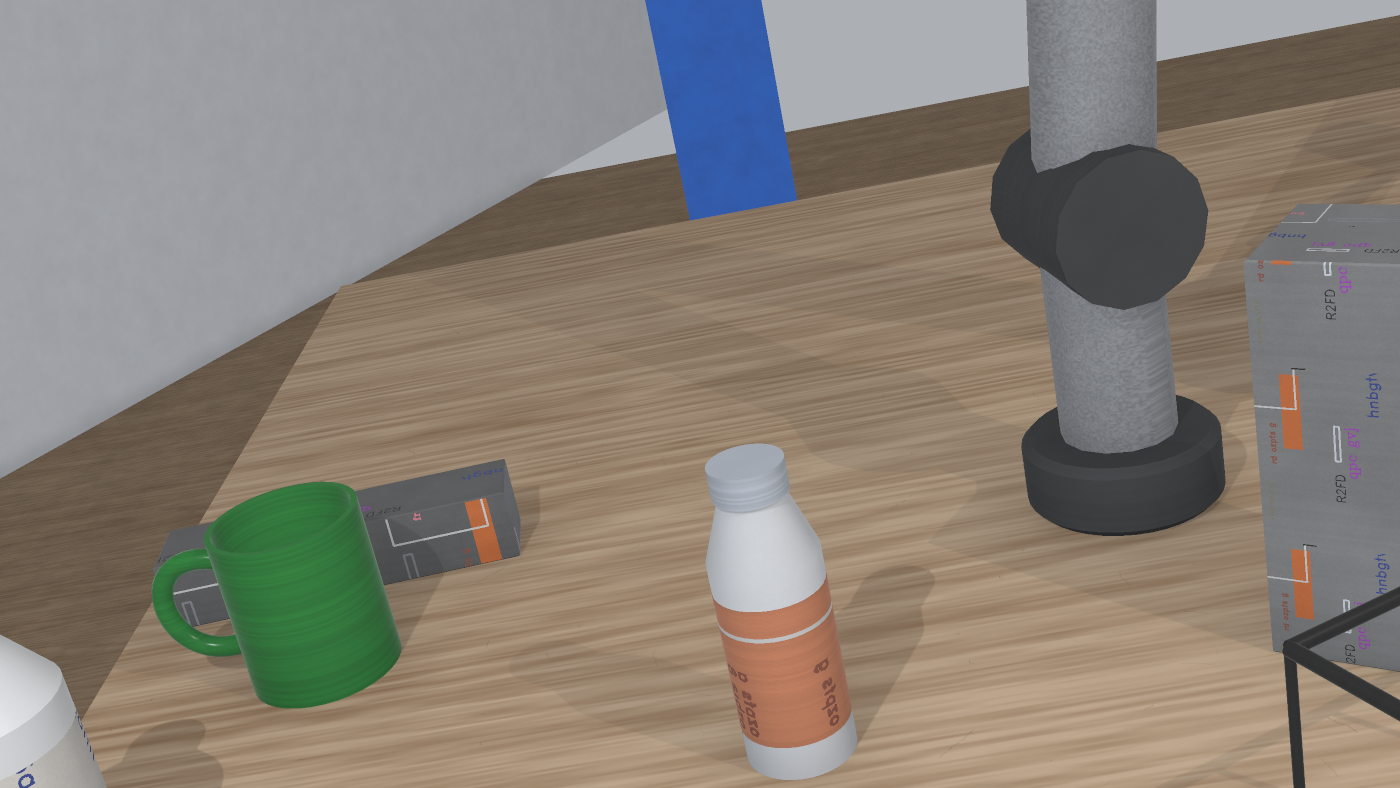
Q: Please tell me the depth of the mug at (292, 595) as seen from the camera. Answer in cm. Use a full sentence.
A: The distance between the camera and the mug at (292, 595) comes out to 76.4 cm.
Q: Between the mug at (292, 595) and the bottle at (776, 619), how far is it in cm? Use a full sentence.
A: The segment joining the bottle at (776, 619) and the mug at (292, 595) has a length of 24.7 cm.
Q: Point (827, 231): how much farther than point (284, 667) in cm? Use a full sentence.
A: In this image, point (827, 231) is behind point (284, 667) by roughly 51.3 cm.
Q: In this picture, how far from the camera is the bottle at (776, 619) in cm? Use a full sentence.
A: Looking through the camera, the bottle at (776, 619) is about 63.4 cm away.
Q: Between point (1245, 67) and point (284, 509), what's closest to the camera? Use a full sentence.
A: For point (1245, 67) versus point (284, 509), closer to the camera is point (284, 509).
Q: Estimate the distance between the camera and point (1129, 281). Answer in cm. Use a full sentence.
A: The camera depth at point (1129, 281) is 74.2 cm.
Q: What's the depth to point (237, 513) in cm? Use a full sentence.
A: Seen from the camera, point (237, 513) lies at a depth of 80.9 cm.
